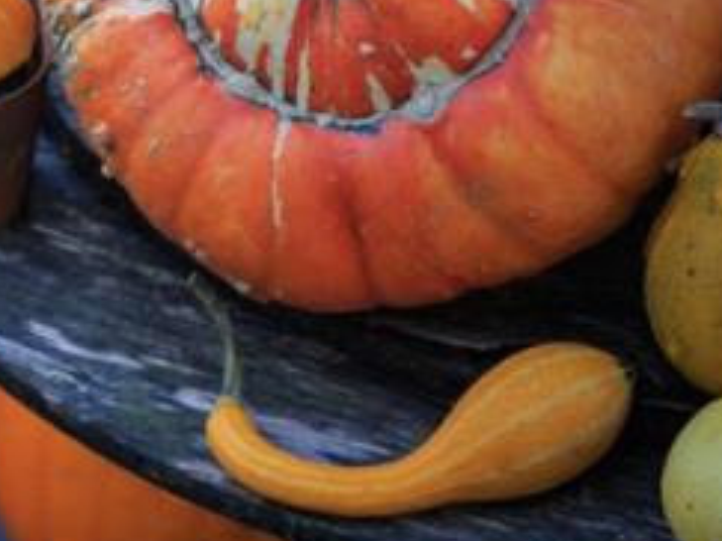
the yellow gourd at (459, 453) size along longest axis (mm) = 157
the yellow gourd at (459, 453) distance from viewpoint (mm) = 1768
